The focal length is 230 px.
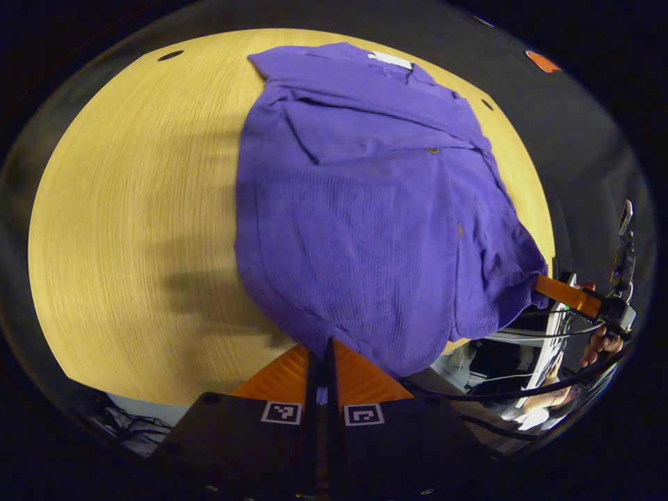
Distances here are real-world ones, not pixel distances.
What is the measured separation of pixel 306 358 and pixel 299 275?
0.074 meters

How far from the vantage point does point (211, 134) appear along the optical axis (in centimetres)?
15.0

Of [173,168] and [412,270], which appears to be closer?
[173,168]

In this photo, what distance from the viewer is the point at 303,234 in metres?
0.170

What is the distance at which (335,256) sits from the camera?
17.5cm

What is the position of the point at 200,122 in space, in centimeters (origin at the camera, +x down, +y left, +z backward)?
(-13.6, 12.1, -14.5)

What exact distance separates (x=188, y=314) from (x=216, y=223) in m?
0.092

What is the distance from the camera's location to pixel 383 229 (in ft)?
0.626

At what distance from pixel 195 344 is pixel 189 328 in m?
0.017

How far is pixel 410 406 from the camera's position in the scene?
0.065 metres

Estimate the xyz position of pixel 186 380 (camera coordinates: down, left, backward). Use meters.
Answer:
(0.144, 0.142, -0.144)

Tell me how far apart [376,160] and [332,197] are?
2.62 inches

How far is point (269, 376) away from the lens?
0.300 feet

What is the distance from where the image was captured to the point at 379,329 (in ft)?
0.619

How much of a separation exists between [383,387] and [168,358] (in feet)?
0.629

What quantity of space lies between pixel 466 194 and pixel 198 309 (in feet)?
1.056

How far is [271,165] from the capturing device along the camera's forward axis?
165mm

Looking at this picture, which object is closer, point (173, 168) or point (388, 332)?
point (173, 168)

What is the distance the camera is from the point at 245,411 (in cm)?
6.0

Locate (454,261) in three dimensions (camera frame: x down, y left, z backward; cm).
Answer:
(1.4, -13.4, -22.1)
